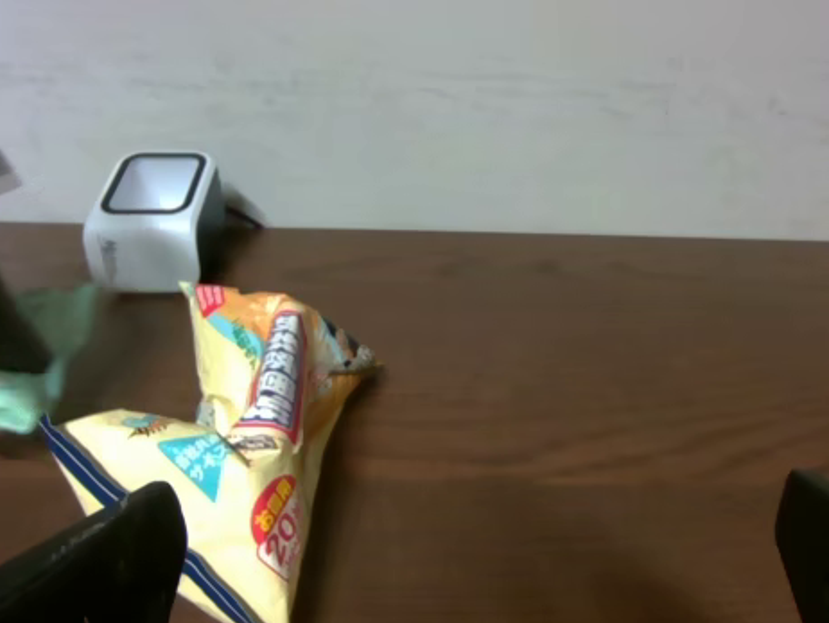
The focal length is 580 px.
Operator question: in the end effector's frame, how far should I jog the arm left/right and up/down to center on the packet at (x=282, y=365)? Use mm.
left: 89; down: 60
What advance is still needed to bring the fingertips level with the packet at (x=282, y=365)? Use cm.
16.6
